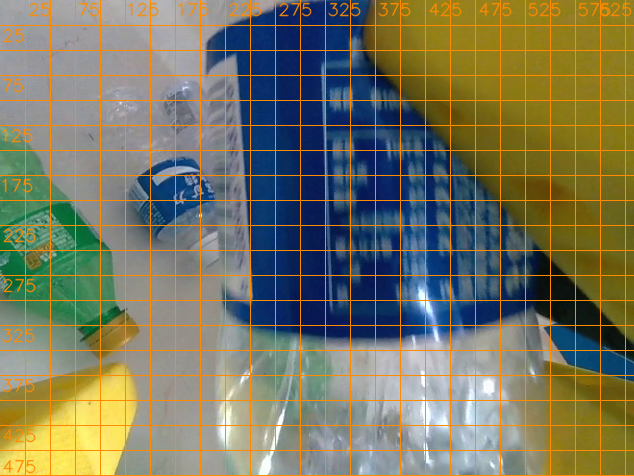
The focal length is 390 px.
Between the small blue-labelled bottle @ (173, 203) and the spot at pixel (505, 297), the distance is 11.3 inches.
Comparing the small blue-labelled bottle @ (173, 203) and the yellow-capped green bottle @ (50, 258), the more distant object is the small blue-labelled bottle.
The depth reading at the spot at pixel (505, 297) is 2.4 inches.
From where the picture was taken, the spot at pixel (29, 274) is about 8.6 inches away.
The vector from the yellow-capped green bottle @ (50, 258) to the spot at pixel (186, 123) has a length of 7.9 inches.
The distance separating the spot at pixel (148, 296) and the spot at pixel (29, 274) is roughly 4.0 inches.
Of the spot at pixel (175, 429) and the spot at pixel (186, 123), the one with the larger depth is the spot at pixel (186, 123).
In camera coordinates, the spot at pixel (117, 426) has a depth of 3.5 inches.
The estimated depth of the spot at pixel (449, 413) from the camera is 2.4 inches.
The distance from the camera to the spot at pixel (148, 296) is 12.3 inches.
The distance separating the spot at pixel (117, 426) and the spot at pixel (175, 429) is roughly 8.8 inches.
